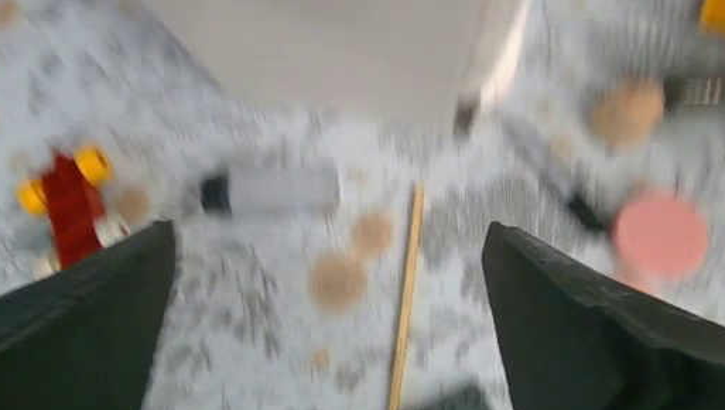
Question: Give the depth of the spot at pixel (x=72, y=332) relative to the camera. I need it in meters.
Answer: 0.088 m

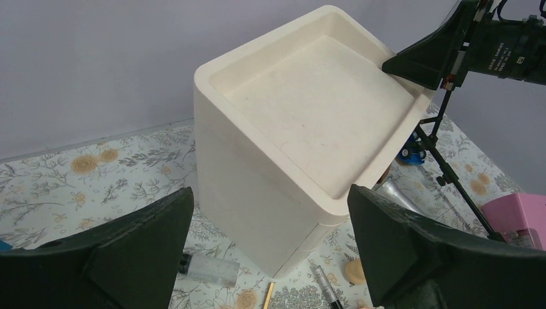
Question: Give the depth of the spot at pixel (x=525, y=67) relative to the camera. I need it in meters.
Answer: 0.289 m

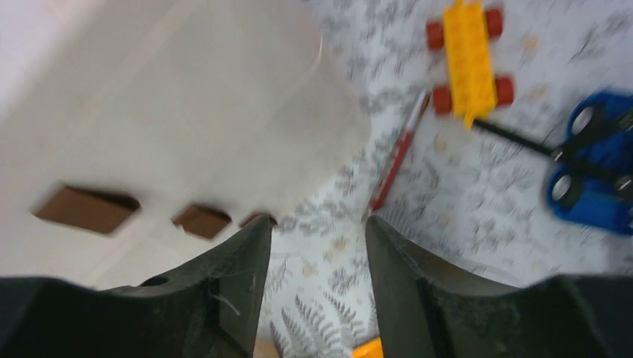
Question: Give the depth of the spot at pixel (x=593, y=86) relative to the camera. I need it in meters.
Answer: 0.261 m

